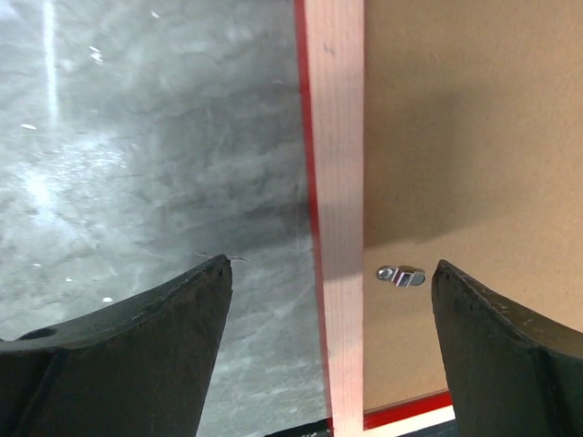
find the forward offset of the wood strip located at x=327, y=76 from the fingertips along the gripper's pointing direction 1.3 in.
